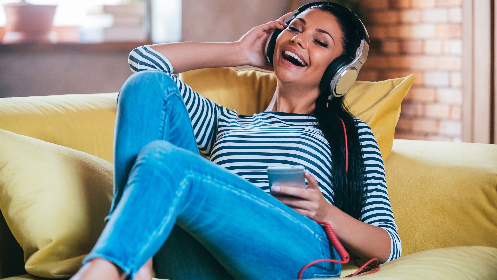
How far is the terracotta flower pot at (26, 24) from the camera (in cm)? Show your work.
Opposite edges: (4, 9), (55, 9)
Real span ≈ 14.7 cm
Apparent span = 55 − 4 = 51 px
Focal length ≈ 1190 px
Depth = focal length × real span ÷ apparent span = 1190 × 14.7 ÷ 51 = 343.0 cm
